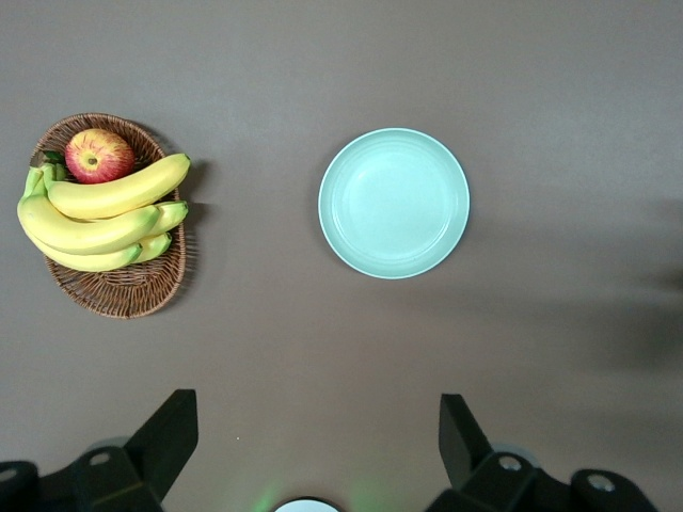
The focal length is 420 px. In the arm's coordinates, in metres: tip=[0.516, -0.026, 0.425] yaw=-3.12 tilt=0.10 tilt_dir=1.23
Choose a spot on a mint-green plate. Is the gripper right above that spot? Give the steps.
Mint-green plate: at (393, 203)
Where the gripper would land: (348, 249)
Error right in the picture ≈ 0.063 m
Error up in the picture ≈ 0.063 m
Picture right, in the arm's axes = (cos(yaw), sin(yaw)) = (cos(-3.12), sin(-3.12)) = (-1.000, -0.022)
Picture up, in the arm's axes = (-sin(yaw), cos(yaw)) = (0.022, -1.000)
Move = error right · picture right + error up · picture up = 0.063 · (-1.000, -0.022) + 0.063 · (0.022, -1.000) = (-0.062, -0.064) m
Goal = tip + move = (0.516, -0.026) + (-0.062, -0.064) = (0.454, -0.090) m
Length of the move = √((-0.062)² + (-0.064)²) = 0.089 m
Lined up (within 0.02 m)? 0.089 ≥ 0.02, so no
